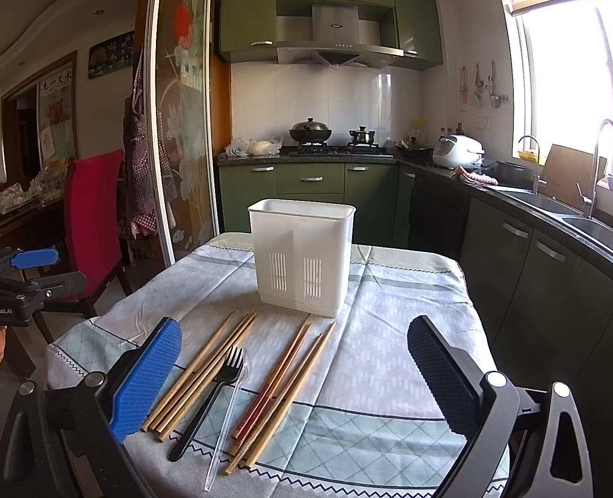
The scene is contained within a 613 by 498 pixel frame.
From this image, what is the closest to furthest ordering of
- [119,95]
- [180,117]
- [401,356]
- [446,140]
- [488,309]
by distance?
[401,356]
[488,309]
[180,117]
[446,140]
[119,95]

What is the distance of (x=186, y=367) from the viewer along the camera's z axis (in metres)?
0.304

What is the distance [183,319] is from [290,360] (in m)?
0.186

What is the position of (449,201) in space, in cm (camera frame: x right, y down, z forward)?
(69.6, -22.7, 120.7)

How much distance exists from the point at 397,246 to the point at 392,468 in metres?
1.898

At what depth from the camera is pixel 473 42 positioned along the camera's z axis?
1.291 m

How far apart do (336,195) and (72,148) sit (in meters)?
2.785

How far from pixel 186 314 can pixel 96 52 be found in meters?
3.037

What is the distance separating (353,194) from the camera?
1.914 m

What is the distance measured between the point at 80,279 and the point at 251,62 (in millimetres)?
2401

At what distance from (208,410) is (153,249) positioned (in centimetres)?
144.7

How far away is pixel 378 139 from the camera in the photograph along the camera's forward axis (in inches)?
89.13

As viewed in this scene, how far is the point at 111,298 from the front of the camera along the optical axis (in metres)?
1.596

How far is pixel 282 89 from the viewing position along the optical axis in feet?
6.734

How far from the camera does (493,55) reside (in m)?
1.159

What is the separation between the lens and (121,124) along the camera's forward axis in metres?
2.043

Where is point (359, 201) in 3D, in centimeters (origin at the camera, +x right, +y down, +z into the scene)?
(37.8, -33.5, 193.8)

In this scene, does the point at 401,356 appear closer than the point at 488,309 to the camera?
Yes

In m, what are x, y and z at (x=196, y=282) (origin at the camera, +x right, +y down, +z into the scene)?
(-0.206, 0.064, 0.493)

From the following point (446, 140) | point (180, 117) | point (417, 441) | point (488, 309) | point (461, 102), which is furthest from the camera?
point (461, 102)

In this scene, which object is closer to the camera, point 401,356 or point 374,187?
point 401,356

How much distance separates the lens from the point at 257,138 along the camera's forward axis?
2.204 m

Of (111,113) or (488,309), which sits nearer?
(488,309)
